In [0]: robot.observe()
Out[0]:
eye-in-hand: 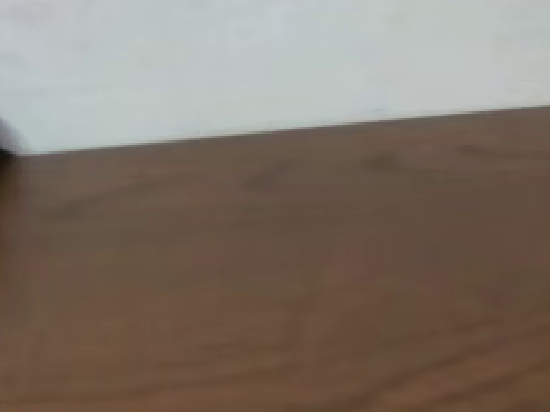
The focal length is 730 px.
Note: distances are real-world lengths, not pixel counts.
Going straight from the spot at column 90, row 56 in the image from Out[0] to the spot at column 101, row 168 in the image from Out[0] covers 8 cm.
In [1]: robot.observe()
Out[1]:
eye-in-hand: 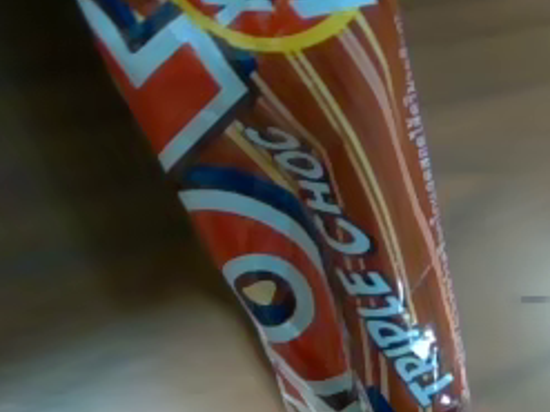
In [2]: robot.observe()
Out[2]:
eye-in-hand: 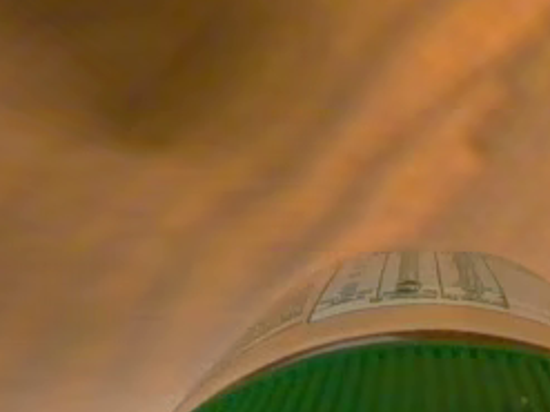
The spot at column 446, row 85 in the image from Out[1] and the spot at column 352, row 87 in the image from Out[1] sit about 7 cm from each other.
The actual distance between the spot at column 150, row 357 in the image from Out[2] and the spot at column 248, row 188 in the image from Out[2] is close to 5 cm.
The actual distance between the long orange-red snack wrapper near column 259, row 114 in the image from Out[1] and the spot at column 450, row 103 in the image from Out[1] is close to 8 cm.
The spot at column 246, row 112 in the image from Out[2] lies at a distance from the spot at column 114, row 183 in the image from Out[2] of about 4 cm.
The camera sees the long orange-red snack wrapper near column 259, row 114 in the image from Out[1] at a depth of 8 cm.
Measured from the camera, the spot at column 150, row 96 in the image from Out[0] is 59 cm away.
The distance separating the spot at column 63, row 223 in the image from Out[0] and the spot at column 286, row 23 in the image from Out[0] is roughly 22 cm.
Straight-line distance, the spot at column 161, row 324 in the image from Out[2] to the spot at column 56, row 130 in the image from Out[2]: 6 cm.
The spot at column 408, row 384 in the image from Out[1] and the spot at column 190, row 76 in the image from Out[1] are 4 cm apart.
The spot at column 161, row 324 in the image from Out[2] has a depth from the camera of 21 cm.
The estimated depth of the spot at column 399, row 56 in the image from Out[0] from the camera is 58 cm.
